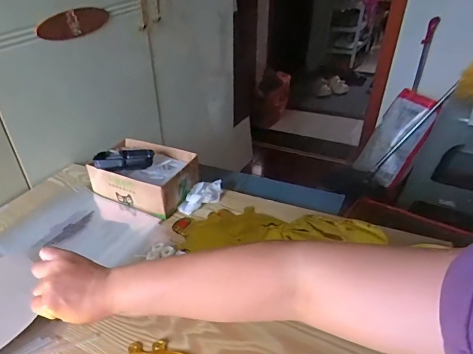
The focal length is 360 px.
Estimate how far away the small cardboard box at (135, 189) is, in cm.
69.1
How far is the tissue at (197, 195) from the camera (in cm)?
67.0
